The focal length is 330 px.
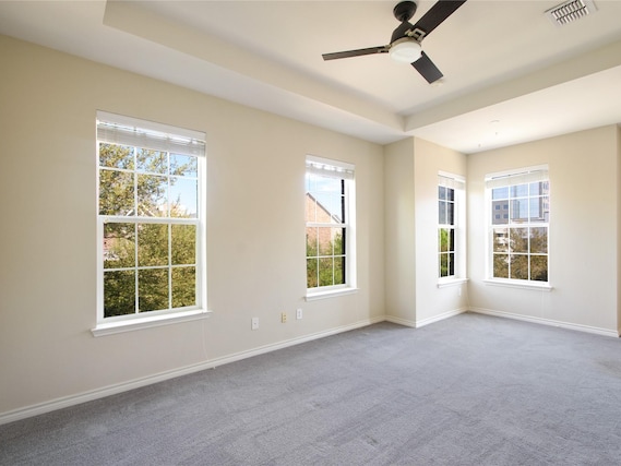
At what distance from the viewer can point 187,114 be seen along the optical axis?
121 inches

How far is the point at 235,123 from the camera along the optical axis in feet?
11.1

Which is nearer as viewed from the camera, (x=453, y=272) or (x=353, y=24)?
(x=353, y=24)

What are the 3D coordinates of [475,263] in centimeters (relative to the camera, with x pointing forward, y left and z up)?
(525, -270, -50)

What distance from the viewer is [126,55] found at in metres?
2.55

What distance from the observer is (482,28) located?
2.47m

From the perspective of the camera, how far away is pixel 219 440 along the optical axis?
81.2 inches

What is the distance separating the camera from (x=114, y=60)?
263 cm

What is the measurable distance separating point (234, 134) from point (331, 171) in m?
1.38

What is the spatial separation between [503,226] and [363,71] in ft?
11.4

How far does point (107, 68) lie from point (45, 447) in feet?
8.89

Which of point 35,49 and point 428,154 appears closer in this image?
point 35,49

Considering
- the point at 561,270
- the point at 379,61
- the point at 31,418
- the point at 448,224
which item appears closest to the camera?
the point at 31,418

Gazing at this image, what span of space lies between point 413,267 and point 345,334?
51.4 inches

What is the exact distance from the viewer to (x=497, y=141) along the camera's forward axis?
4608 millimetres

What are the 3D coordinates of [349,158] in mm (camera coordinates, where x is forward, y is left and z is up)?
(4418, -540, 1006)

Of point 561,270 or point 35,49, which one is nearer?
point 35,49

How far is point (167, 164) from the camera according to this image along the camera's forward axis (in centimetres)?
308

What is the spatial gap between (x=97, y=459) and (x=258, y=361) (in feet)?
5.08

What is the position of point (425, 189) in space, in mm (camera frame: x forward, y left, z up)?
(4615, -1643, 624)

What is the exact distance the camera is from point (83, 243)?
2.58 meters

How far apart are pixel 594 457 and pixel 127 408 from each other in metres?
3.03

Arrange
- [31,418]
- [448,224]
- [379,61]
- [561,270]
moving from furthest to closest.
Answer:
[448,224] > [561,270] > [379,61] > [31,418]
